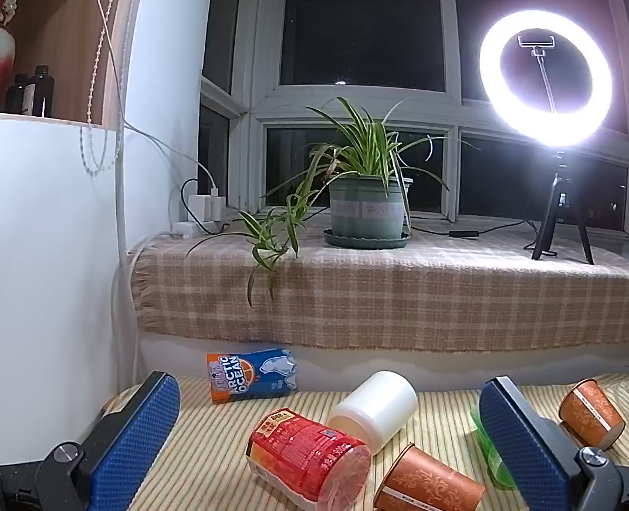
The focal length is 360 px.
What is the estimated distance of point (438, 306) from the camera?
47.6 cm

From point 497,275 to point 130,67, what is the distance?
2.099ft

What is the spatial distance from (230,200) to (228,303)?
0.737 metres

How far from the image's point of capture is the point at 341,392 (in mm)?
503

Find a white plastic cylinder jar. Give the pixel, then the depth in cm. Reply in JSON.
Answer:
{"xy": [378, 411], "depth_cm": 34.7}

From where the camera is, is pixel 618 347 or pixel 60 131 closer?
pixel 60 131

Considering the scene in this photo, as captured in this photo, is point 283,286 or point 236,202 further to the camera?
point 236,202

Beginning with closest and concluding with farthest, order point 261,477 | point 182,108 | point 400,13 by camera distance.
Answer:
point 261,477
point 182,108
point 400,13

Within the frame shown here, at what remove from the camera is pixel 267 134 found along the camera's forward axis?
120.6 cm

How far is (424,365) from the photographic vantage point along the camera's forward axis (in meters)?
0.497

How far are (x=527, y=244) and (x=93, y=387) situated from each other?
844 millimetres

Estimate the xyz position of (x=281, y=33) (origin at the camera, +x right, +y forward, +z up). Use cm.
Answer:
(-12.3, 110.5, 78.9)

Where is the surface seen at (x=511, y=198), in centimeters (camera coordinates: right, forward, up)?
(71.4, 116.6, 21.6)

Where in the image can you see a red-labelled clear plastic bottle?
(310, 451)

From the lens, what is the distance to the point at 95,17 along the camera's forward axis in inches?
15.79

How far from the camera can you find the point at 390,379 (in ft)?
1.296

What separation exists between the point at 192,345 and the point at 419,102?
1.030 m

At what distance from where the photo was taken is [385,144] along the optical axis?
551 mm

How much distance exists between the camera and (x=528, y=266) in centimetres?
46.5
